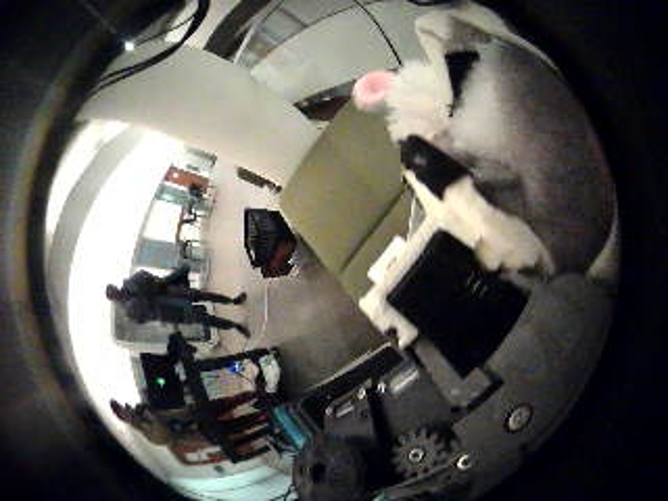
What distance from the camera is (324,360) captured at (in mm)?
1001

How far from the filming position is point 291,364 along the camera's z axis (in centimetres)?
118.0

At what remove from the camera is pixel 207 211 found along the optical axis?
177.09 inches

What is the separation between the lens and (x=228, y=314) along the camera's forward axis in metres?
2.101

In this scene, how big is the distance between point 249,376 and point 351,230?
52.51 inches

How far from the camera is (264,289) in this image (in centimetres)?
157.0

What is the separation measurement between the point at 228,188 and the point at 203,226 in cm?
244.7

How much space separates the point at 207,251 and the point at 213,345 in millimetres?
2450

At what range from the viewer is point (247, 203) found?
7.688 ft

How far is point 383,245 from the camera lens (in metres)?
0.460

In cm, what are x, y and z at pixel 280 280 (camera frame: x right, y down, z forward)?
(-47.4, 31.6, 142.4)

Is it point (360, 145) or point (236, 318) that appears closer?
point (360, 145)

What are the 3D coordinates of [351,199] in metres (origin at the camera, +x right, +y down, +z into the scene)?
(0.074, -0.173, 0.551)

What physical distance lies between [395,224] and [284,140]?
868 millimetres

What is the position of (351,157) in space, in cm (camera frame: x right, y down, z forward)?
(8.2, -36.1, 57.8)

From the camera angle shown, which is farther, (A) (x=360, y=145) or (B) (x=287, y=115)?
(B) (x=287, y=115)

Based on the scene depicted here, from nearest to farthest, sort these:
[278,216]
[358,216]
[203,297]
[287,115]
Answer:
[358,216], [287,115], [278,216], [203,297]

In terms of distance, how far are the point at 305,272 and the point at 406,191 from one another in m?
0.995

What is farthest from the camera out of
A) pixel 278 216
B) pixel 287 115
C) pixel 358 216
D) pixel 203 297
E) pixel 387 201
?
pixel 203 297

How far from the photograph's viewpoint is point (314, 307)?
44.85 inches

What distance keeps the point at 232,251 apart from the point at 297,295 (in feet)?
5.707

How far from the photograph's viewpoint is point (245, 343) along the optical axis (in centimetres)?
169.6

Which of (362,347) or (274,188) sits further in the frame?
(274,188)
